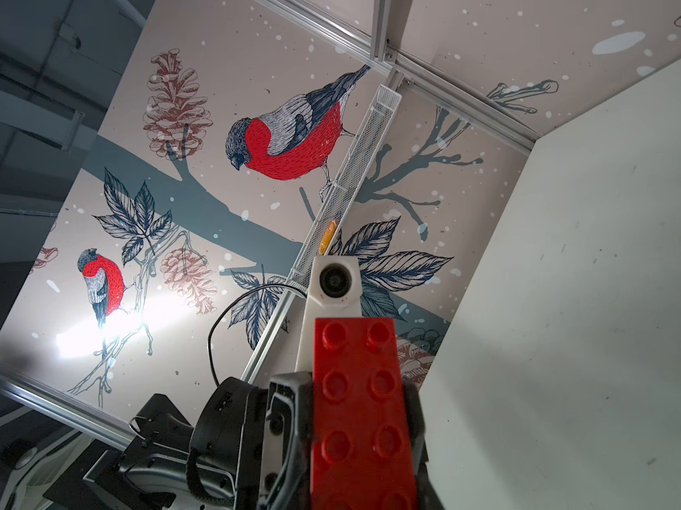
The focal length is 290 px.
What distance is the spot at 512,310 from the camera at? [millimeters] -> 375
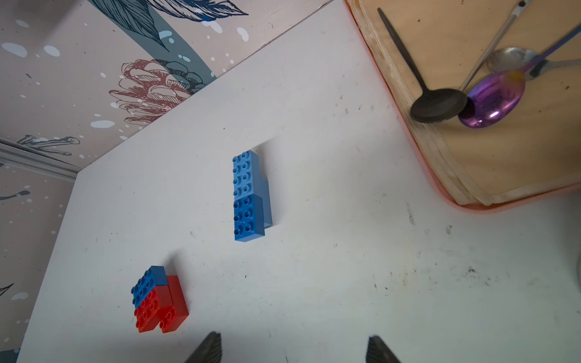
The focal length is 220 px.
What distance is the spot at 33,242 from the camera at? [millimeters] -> 644
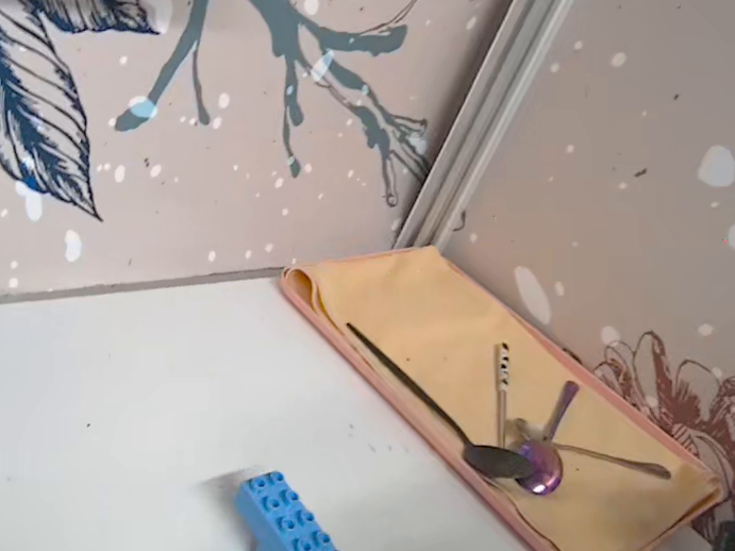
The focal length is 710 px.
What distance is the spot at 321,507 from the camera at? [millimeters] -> 525
